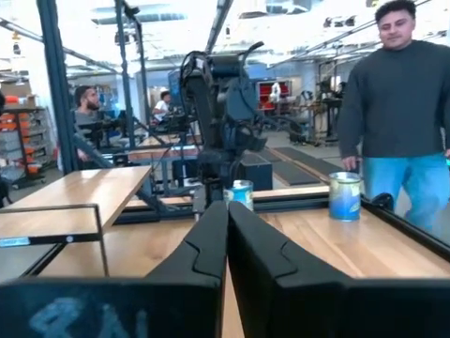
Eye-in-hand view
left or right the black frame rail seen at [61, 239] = Left.
